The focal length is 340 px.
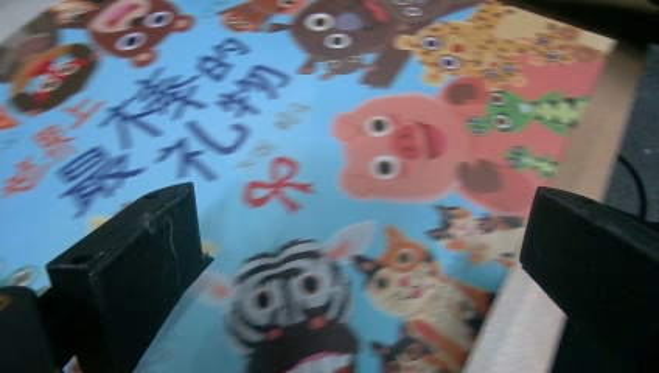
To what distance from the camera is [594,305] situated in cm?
6.5

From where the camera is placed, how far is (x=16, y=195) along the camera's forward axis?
14.4cm

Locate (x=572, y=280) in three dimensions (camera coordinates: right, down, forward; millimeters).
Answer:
(51, 20, 70)

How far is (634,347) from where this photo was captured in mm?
57

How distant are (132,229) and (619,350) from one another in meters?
0.09

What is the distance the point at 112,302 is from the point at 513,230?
13.5cm

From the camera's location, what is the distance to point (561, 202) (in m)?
0.07

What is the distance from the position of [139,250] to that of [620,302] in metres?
0.09

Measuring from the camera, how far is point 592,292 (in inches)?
2.57

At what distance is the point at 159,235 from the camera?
0.229 ft

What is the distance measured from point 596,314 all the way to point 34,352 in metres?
0.10

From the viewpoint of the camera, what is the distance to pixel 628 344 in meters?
0.06

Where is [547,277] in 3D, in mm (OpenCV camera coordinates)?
(50, 21, 76)

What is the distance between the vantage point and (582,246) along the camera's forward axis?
0.07 metres

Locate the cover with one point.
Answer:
(327, 156)
